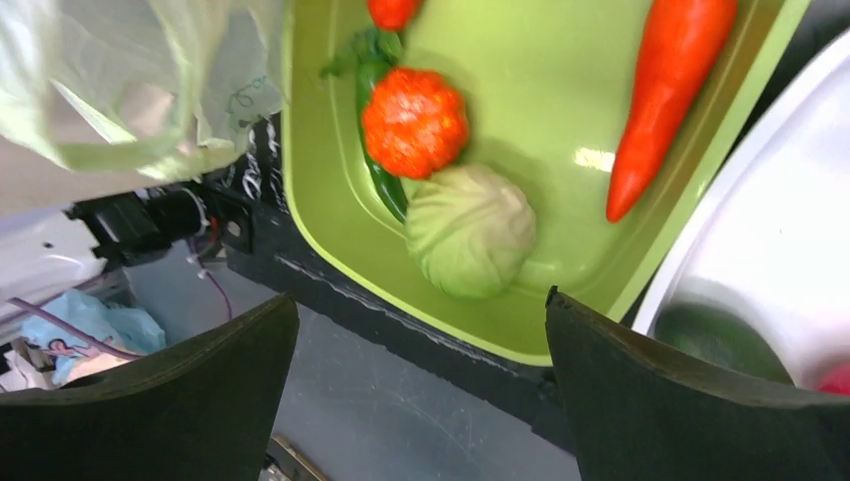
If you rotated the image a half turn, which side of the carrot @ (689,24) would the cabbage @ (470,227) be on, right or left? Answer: Right.
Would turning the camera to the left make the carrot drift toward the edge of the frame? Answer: Yes.
